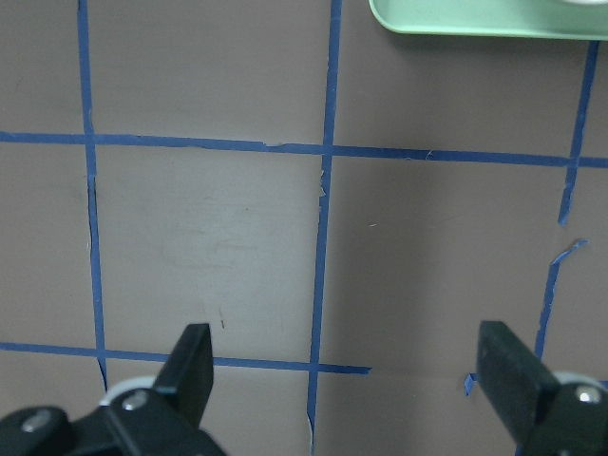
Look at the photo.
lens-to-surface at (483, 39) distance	41.0 centimeters
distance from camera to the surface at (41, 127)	44.5 centimeters
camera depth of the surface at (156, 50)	42.4 centimeters
